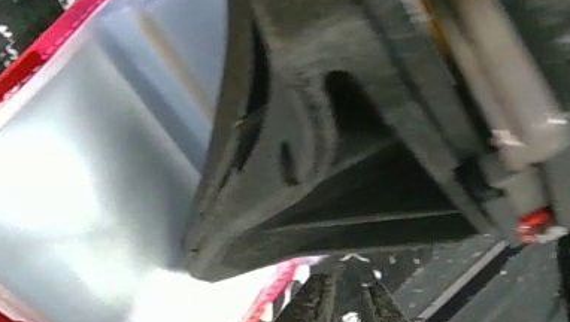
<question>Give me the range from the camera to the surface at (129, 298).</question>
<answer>~16.7 cm.</answer>
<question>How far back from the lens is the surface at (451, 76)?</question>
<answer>~8.6 cm.</answer>
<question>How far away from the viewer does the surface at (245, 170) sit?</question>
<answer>~13.6 cm.</answer>
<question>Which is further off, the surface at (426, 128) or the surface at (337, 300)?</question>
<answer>The surface at (337, 300).</answer>
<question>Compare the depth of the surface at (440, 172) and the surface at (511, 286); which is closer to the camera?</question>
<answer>The surface at (440, 172).</answer>
